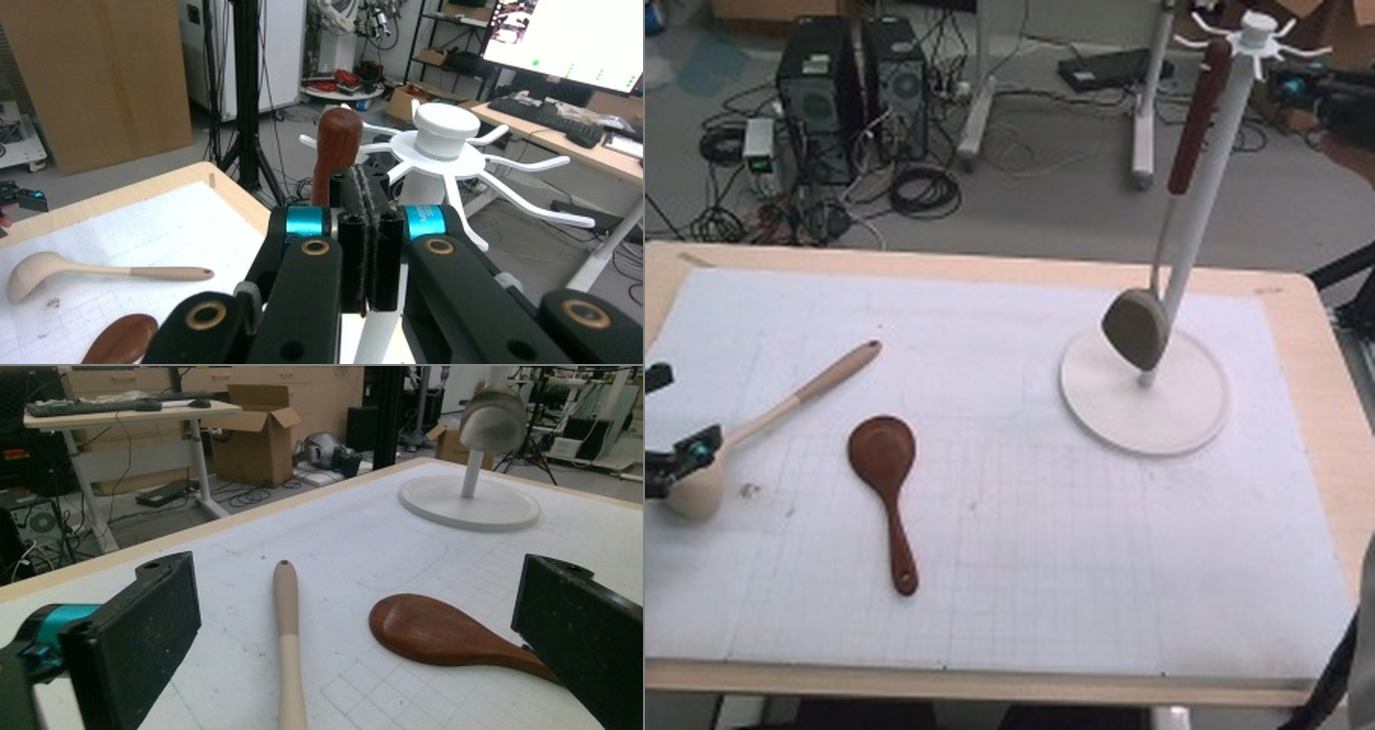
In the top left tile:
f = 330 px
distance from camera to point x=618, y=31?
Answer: Approximately 1.22 m.
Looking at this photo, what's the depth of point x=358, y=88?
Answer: That's 2.94 m.
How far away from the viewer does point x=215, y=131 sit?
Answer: Maybe 1.47 m.
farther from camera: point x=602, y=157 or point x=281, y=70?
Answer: The farther one is point x=281, y=70.
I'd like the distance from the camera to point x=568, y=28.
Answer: Point x=568, y=28 sits about 1.32 m away.
